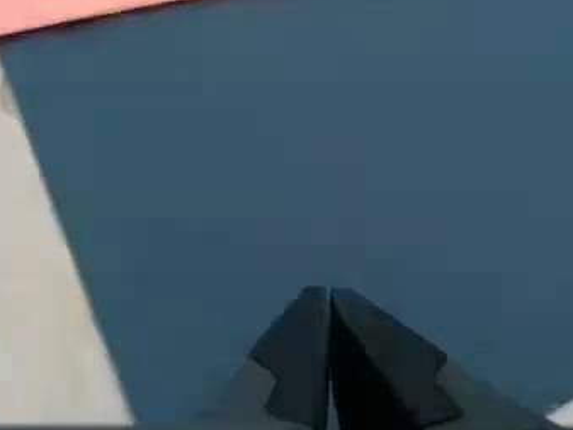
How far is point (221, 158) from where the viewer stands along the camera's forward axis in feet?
0.561

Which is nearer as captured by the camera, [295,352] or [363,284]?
[295,352]

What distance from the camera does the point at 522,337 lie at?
141 mm

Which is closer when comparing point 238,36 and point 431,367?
point 431,367

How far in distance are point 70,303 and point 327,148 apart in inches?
3.45

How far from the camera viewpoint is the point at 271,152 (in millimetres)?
170

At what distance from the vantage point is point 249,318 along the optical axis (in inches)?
5.91

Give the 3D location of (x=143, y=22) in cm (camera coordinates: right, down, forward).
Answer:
(-5.0, -6.8, 19.6)

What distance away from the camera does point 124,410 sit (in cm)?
14.3

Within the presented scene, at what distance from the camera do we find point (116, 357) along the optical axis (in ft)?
0.490

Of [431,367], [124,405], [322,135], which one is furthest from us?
[322,135]

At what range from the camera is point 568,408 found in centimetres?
13.3

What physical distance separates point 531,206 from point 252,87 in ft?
0.302

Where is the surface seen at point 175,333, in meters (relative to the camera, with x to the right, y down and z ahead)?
(-0.030, 0.032, 0.150)

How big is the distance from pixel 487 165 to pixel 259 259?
0.071m

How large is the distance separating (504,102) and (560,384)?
0.273ft

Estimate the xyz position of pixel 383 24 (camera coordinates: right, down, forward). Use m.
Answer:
(0.032, -0.063, 0.186)

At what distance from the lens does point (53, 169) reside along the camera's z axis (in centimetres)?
17.6

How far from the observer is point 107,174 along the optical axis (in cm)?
17.3

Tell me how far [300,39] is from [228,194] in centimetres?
6.0

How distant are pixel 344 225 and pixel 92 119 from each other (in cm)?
9.0

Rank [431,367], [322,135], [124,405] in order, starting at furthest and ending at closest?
[322,135] → [124,405] → [431,367]

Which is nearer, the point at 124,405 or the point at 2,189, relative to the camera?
the point at 124,405
